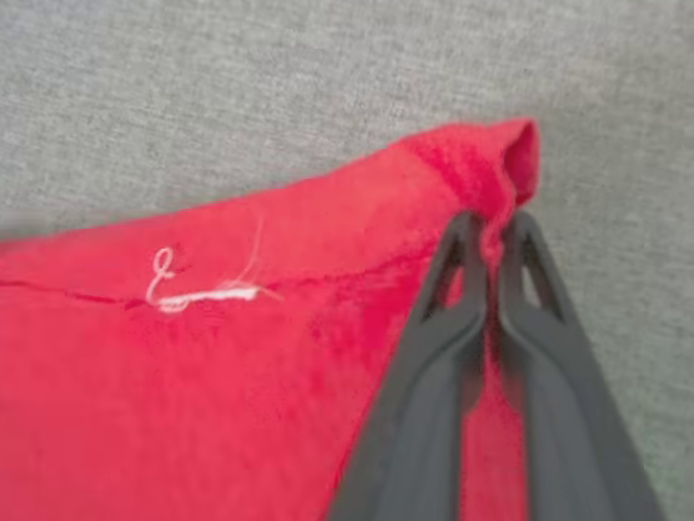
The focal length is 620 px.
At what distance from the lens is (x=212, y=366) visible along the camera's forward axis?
156 mm

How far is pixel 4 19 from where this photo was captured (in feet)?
0.592

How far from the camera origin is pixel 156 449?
0.526 ft

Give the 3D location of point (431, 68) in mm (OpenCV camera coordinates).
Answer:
(20, -48, 147)

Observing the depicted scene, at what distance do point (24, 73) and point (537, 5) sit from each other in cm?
13.7

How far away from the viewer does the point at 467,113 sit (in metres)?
0.144

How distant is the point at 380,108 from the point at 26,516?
13.0 centimetres

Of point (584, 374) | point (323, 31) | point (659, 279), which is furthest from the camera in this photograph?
point (323, 31)

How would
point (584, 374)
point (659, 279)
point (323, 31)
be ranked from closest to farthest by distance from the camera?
point (584, 374) < point (659, 279) < point (323, 31)

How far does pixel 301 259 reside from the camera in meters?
0.146

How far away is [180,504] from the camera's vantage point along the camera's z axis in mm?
159

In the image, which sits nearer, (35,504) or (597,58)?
(597,58)

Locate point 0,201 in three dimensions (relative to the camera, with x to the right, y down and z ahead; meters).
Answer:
(-0.089, -0.016, 0.178)

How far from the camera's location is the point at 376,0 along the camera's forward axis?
0.152 metres

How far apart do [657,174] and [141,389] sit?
0.133 meters

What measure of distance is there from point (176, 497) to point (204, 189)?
2.88 inches

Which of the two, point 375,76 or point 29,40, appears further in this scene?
point 29,40

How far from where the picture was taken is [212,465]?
0.156m

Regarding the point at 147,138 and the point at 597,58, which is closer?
the point at 597,58

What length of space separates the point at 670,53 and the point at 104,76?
0.478 ft

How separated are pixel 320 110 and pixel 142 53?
0.167 feet

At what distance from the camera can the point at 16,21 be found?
7.06 inches

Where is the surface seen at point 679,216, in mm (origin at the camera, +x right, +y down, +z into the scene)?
(77, -10, 130)
